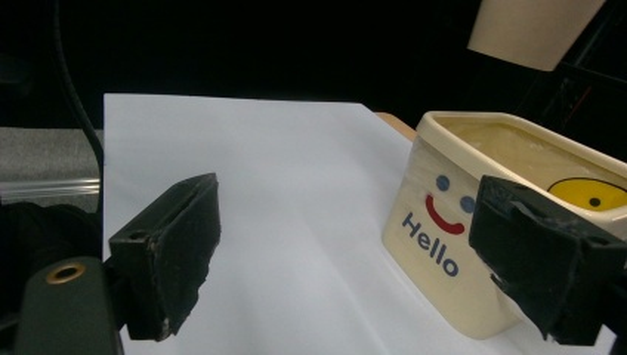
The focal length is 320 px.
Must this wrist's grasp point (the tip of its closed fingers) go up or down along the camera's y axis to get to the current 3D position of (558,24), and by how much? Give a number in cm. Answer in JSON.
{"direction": "up", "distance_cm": 9.3}

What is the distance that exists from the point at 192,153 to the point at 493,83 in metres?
1.233

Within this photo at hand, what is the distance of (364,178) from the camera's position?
46.7cm

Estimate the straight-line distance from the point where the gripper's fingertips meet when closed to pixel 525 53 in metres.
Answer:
0.164

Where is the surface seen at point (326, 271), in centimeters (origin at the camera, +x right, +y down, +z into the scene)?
(1.2, 8.9, 30.5)

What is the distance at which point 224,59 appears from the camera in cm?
106.9

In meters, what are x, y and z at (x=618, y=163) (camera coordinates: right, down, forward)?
(0.274, -0.012, 0.286)

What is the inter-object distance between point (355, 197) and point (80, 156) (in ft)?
4.628

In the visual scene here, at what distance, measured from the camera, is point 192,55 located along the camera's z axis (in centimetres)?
102.9

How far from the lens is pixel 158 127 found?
45.8 cm

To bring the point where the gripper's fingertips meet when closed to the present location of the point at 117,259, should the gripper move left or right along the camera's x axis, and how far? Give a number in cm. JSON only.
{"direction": "left", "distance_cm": 4.8}

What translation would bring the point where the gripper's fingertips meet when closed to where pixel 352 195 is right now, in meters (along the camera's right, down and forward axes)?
(0.043, 0.018, 0.309)

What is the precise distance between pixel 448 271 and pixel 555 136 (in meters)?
0.185

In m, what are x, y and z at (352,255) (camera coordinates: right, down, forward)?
(0.041, 0.080, 0.330)

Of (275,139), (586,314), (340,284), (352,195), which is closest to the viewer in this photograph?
(586,314)

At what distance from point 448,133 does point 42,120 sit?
1.356m

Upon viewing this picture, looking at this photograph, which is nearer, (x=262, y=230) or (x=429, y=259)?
(x=429, y=259)

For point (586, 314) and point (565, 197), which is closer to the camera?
point (586, 314)

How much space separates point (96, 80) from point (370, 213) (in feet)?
3.235

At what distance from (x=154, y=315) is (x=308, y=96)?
122.9 cm

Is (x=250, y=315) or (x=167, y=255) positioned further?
(x=250, y=315)

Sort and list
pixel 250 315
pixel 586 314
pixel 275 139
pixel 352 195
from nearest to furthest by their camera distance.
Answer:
pixel 586 314
pixel 250 315
pixel 352 195
pixel 275 139

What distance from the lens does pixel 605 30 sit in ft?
5.401

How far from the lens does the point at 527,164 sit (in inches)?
13.70

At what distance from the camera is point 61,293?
5.6 centimetres

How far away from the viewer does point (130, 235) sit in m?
0.064

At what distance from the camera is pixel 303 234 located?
0.341 m
